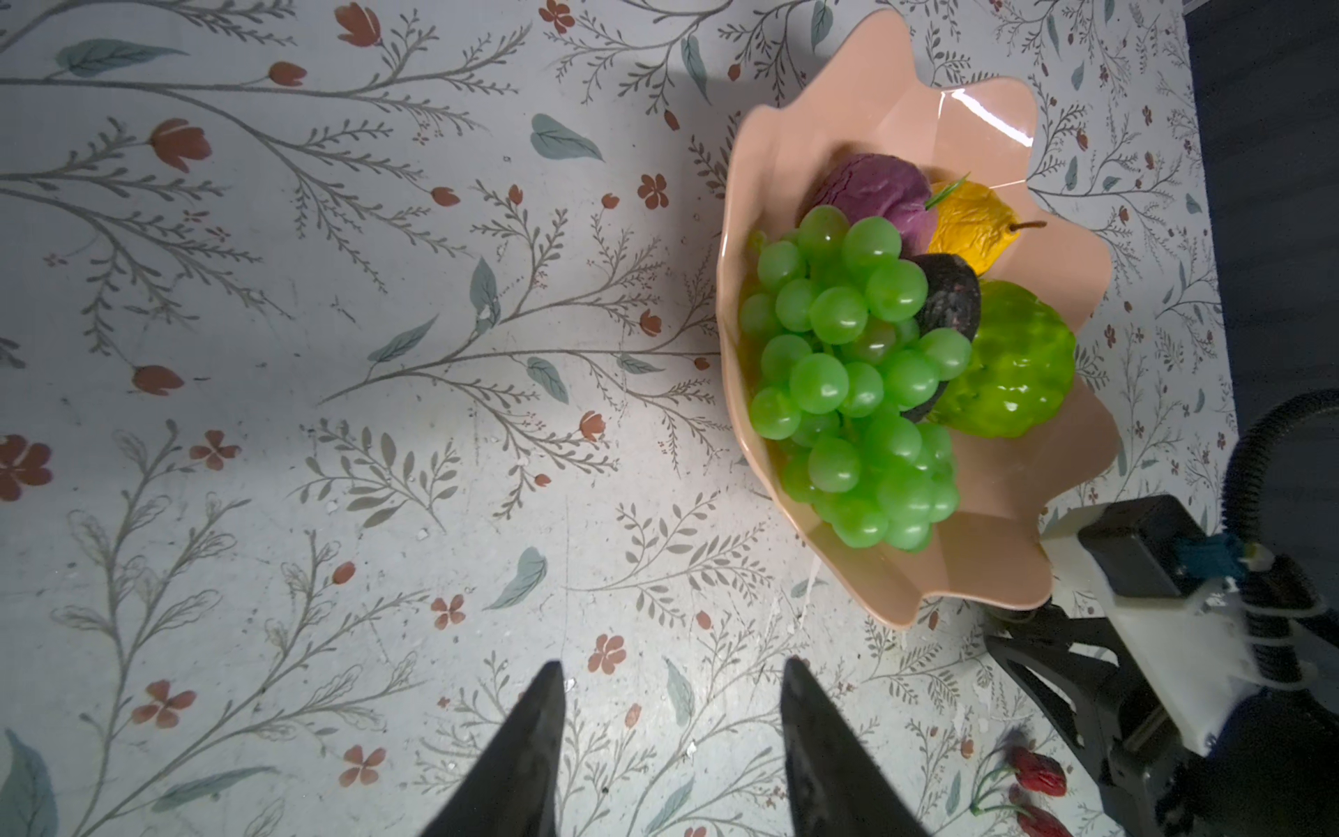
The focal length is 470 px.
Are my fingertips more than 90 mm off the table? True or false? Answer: true
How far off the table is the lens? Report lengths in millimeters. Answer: 205 mm
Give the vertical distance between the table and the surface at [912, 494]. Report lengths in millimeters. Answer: 98 mm
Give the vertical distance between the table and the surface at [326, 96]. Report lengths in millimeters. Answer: 0 mm
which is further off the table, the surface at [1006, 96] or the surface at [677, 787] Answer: the surface at [1006, 96]
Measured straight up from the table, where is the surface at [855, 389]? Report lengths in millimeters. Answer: 85 mm
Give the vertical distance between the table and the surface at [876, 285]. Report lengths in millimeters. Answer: 94 mm
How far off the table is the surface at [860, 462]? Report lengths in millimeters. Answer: 83 mm
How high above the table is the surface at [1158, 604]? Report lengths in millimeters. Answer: 104 mm
